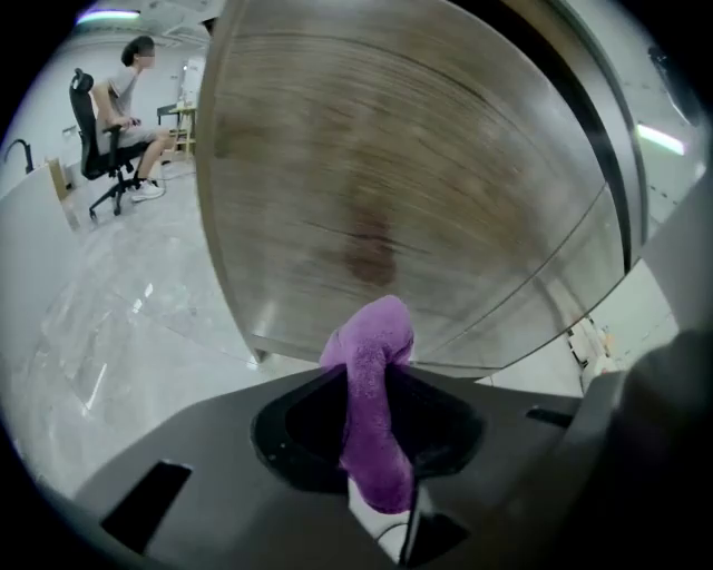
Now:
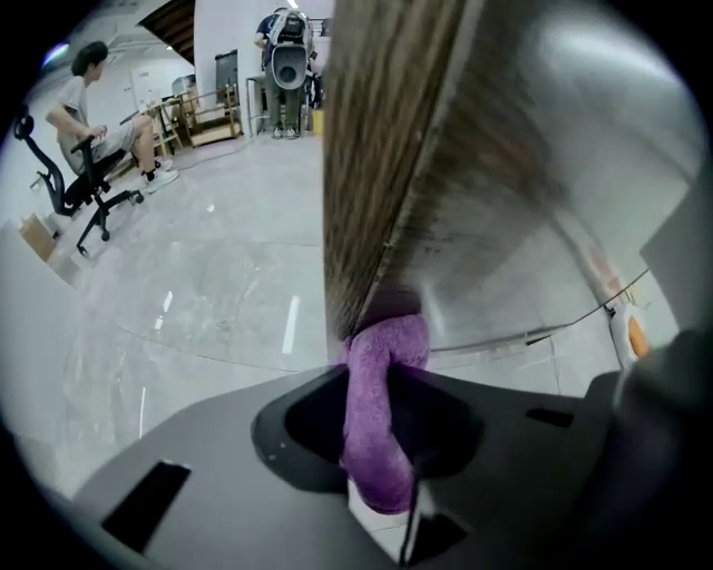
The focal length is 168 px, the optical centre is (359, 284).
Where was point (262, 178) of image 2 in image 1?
hidden
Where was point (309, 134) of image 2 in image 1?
hidden
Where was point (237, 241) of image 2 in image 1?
hidden
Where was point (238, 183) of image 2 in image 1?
hidden
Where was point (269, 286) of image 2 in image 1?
hidden
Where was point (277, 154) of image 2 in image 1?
hidden
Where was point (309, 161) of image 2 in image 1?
hidden
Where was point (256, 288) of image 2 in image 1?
hidden
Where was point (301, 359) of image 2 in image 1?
[239, 348]
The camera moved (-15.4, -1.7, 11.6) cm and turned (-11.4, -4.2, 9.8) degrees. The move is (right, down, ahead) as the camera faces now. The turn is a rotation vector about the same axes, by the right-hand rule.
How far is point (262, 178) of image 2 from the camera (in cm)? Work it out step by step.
In image 1: hidden, so can't triangulate
Depth by eye ≈ 80.5 cm
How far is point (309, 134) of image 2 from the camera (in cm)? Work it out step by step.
In image 1: hidden, so can't triangulate
Depth by eye ≈ 159.5 cm
